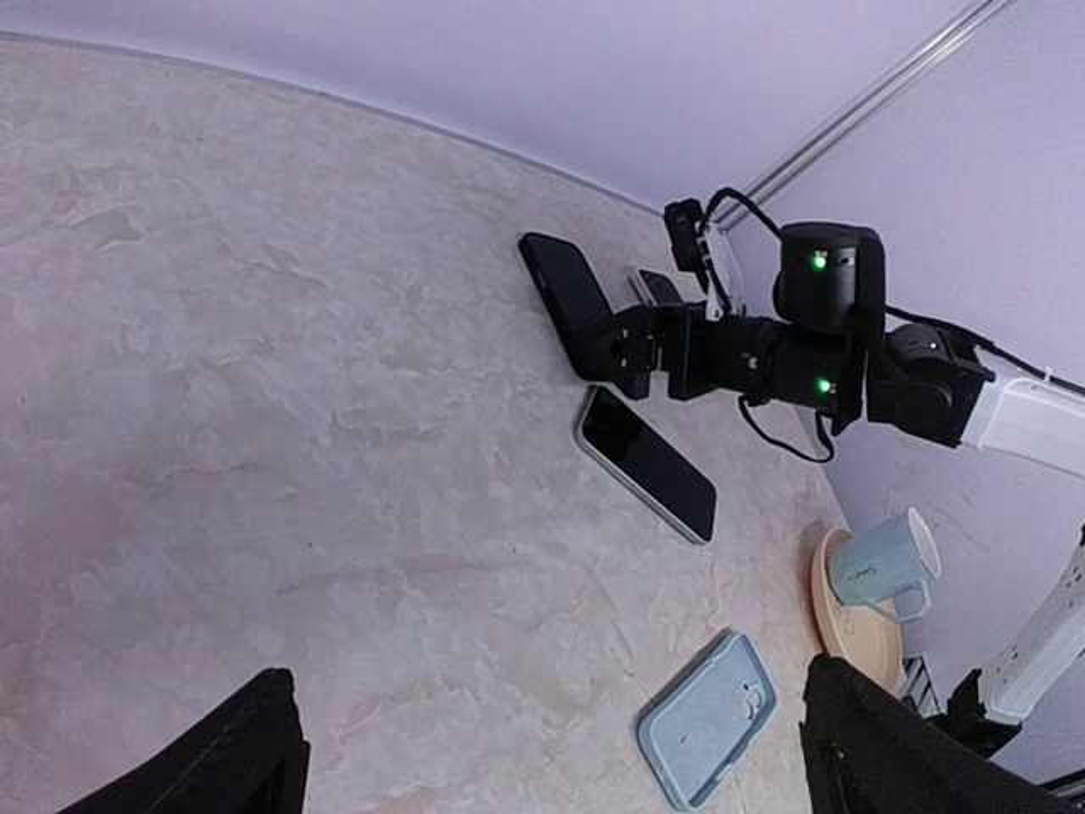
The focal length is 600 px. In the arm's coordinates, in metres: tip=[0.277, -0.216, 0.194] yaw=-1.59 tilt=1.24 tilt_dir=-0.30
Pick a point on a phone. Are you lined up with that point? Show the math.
Phone: pixel (616, 436)
Where the gripper would land if lowered straight down: (276, 750)
Gap right in the image ≈ 0.208 m
Gap up in the image ≈ 0.251 m
Image right, in the arm's axes = (cos(yaw), sin(yaw)) = (cos(-1.59), sin(-1.59)) = (-0.019, -1.000)
Image up, in the arm's axes = (-sin(yaw), cos(yaw)) = (1.000, -0.019)
Move = gap right × image right + gap up × image up = 0.208 × (-0.019, -1.000) + 0.251 × (1.000, -0.019) = (0.247, -0.213) m
Goal = tip + move = (0.277, -0.216) + (0.247, -0.213) = (0.524, -0.429) m
Length of the move = √(0.247² + (-0.213)²) = 0.326 m
Lined up (within 0.02 m)? 0.326 ≥ 0.02, so no
